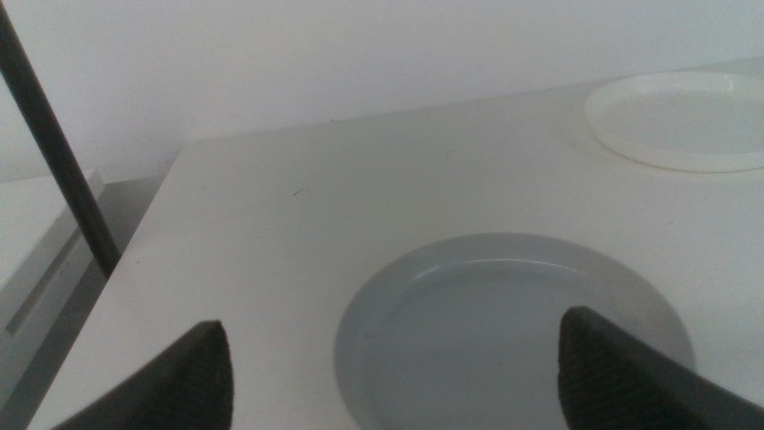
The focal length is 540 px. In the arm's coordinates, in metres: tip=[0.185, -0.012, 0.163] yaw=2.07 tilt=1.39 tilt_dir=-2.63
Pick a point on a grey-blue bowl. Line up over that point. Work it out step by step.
Grey-blue bowl: at (513, 335)
Where the gripper would land: below the image
Gap right in the image ≈ 0.059 m
Gap up in the image ≈ 0.142 m
Image right, in the arm's axes = (cos(yaw), sin(yaw)) = (cos(2.07), sin(2.07)) = (-0.479, 0.878)
Image up, in the arm's axes = (-sin(yaw), cos(yaw)) = (-0.878, -0.479)
Move = gap right × image right + gap up × image up = 0.059 × (-0.479, 0.878) + 0.142 × (-0.878, -0.479) = (-0.153, -0.016) m
Target = tip + move = (0.185, -0.012) + (-0.153, -0.016) = (0.032, -0.028) m
Length of the move = √((-0.153)² + (-0.016)²) = 0.154 m
Lined up already (within 0.02 m)? 0.154 ≥ 0.02, so no
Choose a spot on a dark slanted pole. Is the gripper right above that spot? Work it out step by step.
Dark slanted pole: at (54, 131)
Where the gripper would land: below the image
Gap right in the image ≈ -0.229 m
Gap up in the image ≈ 0.259 m
Image right, in the arm's axes = (cos(yaw), sin(yaw)) = (cos(2.07), sin(2.07)) = (-0.479, 0.878)
Image up, in the arm's axes = (-sin(yaw), cos(yaw)) = (-0.878, -0.479)
Move = gap right × image right + gap up × image up = -0.229 × (-0.479, 0.878) + 0.259 × (-0.878, -0.479) = (-0.118, -0.325) m
Target = tip + move = (0.185, -0.012) + (-0.118, -0.325) = (0.067, -0.337) m
Length of the move = √((-0.118)² + (-0.325)²) = 0.346 m
Lined up (within 0.02 m)? 0.346 ≥ 0.02, so no
